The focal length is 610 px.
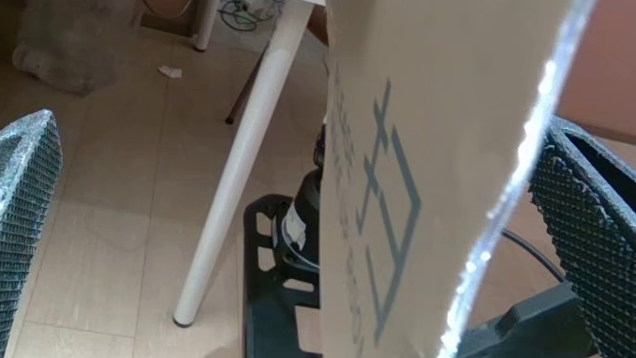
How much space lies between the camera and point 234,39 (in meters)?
2.05

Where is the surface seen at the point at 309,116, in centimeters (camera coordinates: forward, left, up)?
(188.2, 3.4, 19.3)

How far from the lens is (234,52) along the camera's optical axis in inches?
78.13

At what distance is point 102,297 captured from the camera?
3.647ft

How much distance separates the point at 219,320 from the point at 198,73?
0.87m

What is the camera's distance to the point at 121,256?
119.8cm

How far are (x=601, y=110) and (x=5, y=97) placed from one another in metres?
2.09

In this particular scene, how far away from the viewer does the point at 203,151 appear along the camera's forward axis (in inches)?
61.04

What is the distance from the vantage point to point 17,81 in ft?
4.81

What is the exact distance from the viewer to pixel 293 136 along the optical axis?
1.77 m

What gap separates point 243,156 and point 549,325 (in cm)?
61.7

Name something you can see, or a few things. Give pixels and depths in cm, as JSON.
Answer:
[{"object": "white table leg", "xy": [246, 152], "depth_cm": 83.0}]

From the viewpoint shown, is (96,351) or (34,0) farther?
(34,0)

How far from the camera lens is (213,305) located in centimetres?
121.7

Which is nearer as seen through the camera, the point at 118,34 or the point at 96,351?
the point at 96,351

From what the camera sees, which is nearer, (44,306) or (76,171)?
(44,306)

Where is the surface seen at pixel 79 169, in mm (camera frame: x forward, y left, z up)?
(1314, 542, 21)

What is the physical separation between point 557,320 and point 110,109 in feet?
4.66
